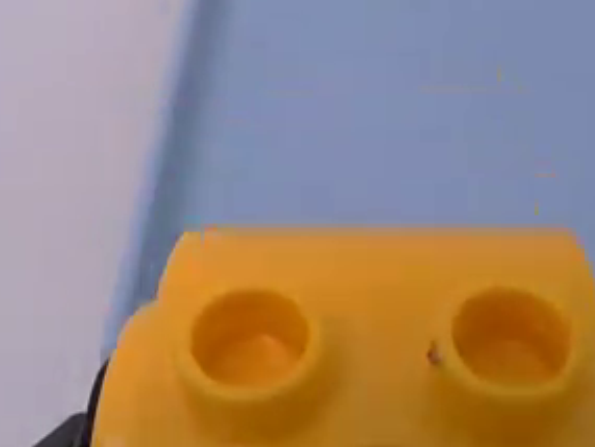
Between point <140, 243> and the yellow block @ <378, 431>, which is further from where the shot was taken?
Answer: point <140, 243>
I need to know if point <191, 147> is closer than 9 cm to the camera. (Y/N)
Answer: N.
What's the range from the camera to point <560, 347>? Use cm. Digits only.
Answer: 7.7
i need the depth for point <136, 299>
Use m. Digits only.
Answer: 0.167
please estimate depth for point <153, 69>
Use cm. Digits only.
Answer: 19.6
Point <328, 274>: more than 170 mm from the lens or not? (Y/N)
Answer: N.
